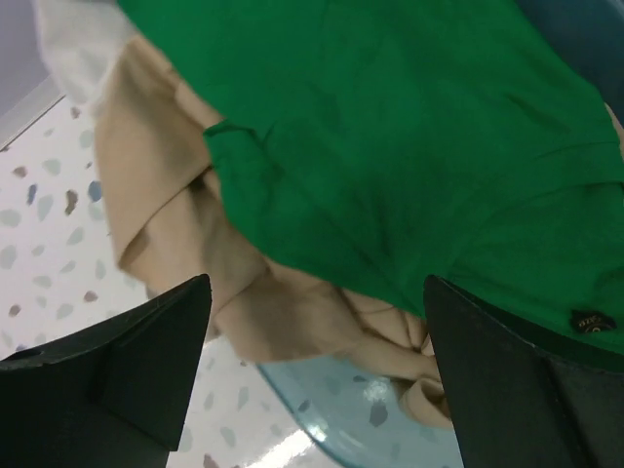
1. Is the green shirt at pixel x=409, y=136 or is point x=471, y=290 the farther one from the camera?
Point x=471, y=290.
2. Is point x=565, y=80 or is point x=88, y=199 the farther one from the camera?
Point x=88, y=199.
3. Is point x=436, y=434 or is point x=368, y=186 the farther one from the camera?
Point x=436, y=434.
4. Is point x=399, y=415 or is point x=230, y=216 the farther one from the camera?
Point x=399, y=415.
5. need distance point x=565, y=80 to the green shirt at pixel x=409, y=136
0.077 m.
